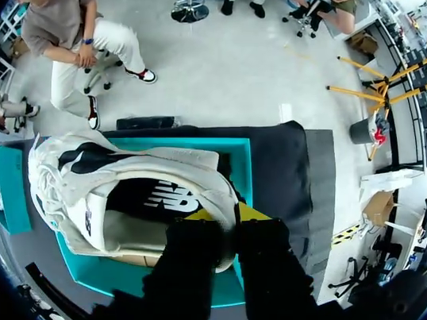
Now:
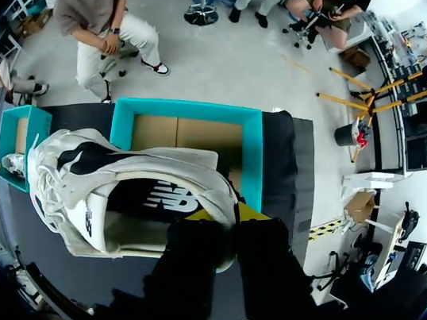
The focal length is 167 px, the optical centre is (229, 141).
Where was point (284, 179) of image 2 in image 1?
[294, 220]
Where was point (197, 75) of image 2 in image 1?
[188, 78]
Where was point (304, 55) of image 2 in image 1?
[308, 45]
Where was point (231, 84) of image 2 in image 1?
[228, 85]
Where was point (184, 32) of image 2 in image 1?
[173, 31]
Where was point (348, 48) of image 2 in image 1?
[355, 34]
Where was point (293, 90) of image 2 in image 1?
[300, 85]
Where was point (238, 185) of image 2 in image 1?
hidden
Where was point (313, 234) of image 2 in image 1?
[331, 244]
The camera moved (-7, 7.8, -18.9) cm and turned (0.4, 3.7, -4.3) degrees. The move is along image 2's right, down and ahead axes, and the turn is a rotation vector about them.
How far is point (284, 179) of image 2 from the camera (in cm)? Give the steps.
In image 1: (294, 220)
Lens distortion: too large to triangulate
Depth by eye ≈ 56.6 cm
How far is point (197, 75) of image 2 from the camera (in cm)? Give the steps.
In image 1: (188, 78)
Lens distortion: too large to triangulate
Depth by eye ≈ 134.3 cm
